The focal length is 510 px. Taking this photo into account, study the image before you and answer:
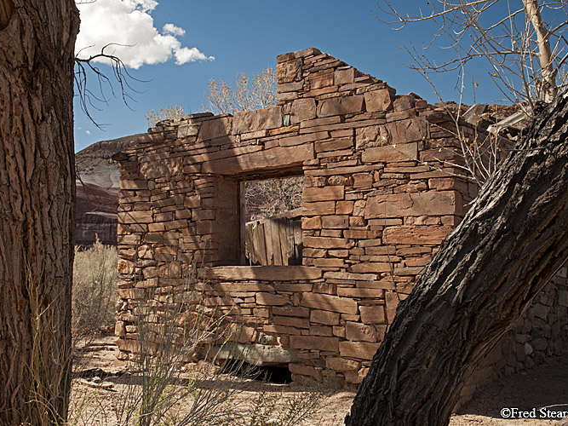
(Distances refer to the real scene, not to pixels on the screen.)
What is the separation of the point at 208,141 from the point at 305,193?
1439 millimetres

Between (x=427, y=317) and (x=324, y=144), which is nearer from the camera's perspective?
(x=427, y=317)

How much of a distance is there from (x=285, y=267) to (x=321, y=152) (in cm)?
128

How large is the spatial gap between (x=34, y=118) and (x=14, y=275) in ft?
2.88

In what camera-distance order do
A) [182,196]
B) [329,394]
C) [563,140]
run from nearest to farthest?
[563,140] → [329,394] → [182,196]

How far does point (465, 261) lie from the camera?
6.83 feet

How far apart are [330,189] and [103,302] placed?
567 centimetres

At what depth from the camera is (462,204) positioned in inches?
189

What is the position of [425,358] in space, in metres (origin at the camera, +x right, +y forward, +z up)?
(0.59, 2.13, -0.60)

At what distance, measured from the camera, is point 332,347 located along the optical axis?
17.0 ft

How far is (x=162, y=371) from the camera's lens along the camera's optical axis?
257 cm

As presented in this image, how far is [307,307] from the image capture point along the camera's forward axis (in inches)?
209

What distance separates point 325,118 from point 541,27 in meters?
2.15

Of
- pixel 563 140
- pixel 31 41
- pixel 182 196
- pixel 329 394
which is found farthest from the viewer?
pixel 182 196

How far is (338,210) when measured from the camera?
515 cm

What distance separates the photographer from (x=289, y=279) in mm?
5394

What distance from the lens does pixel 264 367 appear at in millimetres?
5809

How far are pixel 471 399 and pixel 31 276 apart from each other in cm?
408

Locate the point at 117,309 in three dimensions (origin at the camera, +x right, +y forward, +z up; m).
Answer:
(-2.19, 6.59, -1.27)

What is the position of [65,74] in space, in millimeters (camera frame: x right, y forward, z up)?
(-1295, 2981, 822)

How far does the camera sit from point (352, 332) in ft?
16.6

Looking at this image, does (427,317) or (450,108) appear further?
(450,108)

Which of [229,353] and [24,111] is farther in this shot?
[229,353]
